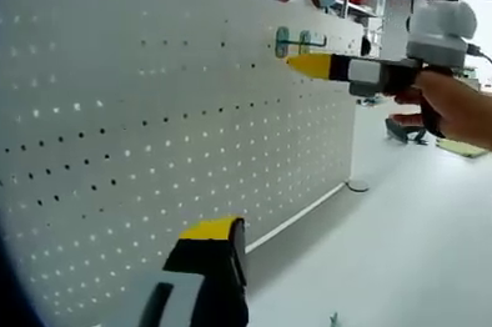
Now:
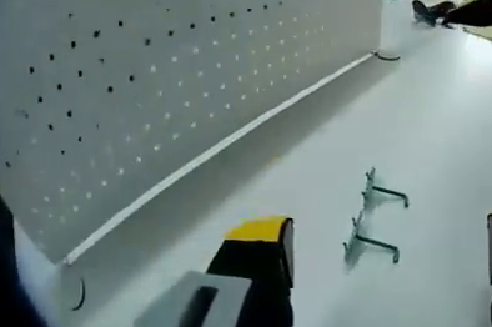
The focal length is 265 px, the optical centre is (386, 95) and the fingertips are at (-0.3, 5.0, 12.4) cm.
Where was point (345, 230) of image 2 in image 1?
out of view
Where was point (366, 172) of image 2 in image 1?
[330, 316]
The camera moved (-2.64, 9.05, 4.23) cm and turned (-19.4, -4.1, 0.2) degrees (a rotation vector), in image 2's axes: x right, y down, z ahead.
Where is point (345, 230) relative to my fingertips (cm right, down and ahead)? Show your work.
In image 1: out of view, so can't triangulate
Depth: about 20.6 cm
Right of the camera: about -3.6 cm
Down from the camera: about 11.6 cm
Offset = (right, down, depth) - fingertips = (-3.6, 11.6, 20.6) - (-0.3, 5.0, 12.4) = (-3.3, 6.6, 8.2) cm
Between the fingers? no
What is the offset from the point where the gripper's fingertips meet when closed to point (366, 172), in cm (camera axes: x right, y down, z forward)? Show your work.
In image 1: (330, 316)
Lens distortion: too large to triangulate
Depth: about 25.0 cm
Right of the camera: about -2.0 cm
Down from the camera: about 7.5 cm
Offset = (right, down, depth) - fingertips = (-2.0, 7.5, 25.0) - (-0.3, 5.0, 12.4) = (-1.7, 2.5, 12.6) cm
Between the fingers? no
